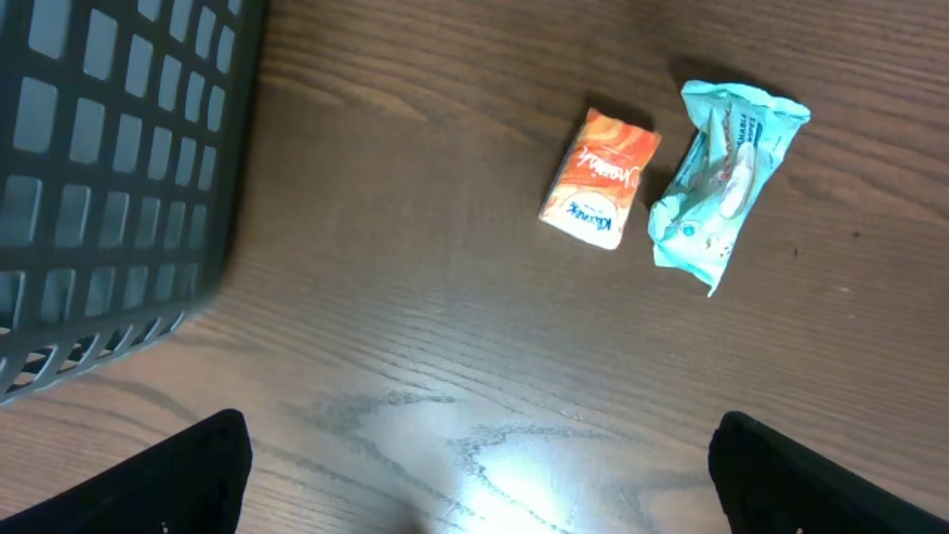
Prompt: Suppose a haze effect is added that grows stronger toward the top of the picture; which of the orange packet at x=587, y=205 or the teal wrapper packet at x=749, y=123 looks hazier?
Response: the teal wrapper packet

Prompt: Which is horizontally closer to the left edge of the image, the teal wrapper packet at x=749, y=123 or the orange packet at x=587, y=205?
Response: the orange packet

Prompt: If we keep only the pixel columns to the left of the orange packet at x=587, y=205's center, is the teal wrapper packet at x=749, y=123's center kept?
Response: no

